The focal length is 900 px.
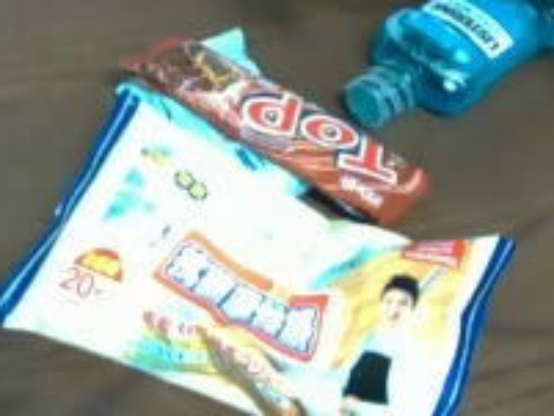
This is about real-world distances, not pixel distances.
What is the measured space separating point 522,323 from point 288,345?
134 millimetres

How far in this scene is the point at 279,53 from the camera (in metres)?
0.568

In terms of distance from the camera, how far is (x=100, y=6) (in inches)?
22.86

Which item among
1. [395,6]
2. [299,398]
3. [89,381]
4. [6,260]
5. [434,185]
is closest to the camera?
[299,398]

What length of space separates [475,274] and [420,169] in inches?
4.82

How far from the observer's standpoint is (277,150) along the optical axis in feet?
1.555

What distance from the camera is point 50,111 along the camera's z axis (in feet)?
1.722

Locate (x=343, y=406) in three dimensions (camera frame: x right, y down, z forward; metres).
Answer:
(0.028, 0.086, 0.394)

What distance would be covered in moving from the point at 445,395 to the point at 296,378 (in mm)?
66

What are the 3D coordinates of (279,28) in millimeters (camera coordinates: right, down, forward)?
(2, -117, 581)

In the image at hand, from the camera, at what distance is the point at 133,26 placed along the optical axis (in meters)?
0.573

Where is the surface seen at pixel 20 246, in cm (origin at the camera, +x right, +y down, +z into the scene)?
(-13.5, 2.0, 46.9)

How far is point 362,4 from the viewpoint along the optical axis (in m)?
0.600

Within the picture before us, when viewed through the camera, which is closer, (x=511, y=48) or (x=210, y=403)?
(x=210, y=403)

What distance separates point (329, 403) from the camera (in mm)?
396

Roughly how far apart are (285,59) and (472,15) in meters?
0.119

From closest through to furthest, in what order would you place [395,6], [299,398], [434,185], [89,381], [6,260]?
[299,398], [89,381], [6,260], [434,185], [395,6]

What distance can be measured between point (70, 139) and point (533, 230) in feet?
0.878

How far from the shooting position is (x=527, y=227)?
506 mm

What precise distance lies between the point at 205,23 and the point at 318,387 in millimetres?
275

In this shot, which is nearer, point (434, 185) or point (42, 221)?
point (42, 221)

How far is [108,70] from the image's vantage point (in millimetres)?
548

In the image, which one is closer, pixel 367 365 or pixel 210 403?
pixel 367 365
